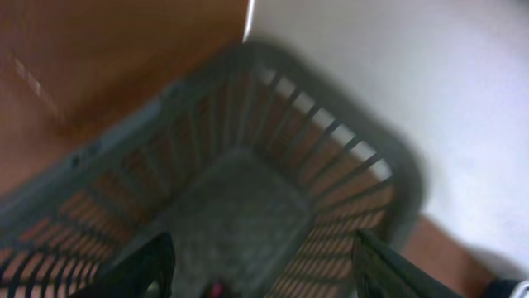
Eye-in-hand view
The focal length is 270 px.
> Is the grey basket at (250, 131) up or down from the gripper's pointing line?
down
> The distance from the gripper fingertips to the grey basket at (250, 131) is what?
about 42.1cm
